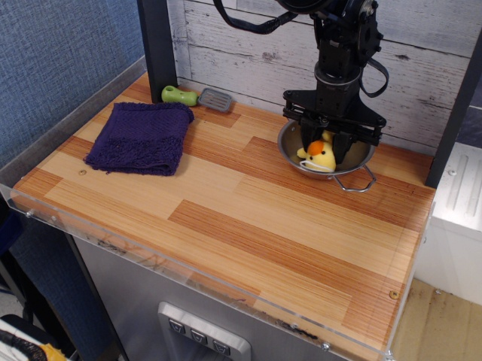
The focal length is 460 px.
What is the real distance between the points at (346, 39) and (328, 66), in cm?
2.8
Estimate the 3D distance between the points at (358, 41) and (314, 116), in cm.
11.2
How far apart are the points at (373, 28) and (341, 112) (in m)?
0.084
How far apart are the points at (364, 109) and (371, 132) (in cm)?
2.4
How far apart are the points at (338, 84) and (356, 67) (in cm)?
2.5
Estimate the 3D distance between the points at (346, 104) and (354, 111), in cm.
1.4
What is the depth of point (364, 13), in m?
0.344
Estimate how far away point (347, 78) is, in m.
0.398
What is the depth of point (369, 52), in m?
0.387
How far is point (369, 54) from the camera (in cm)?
38.9
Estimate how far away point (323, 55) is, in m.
0.392
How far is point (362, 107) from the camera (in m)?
0.439
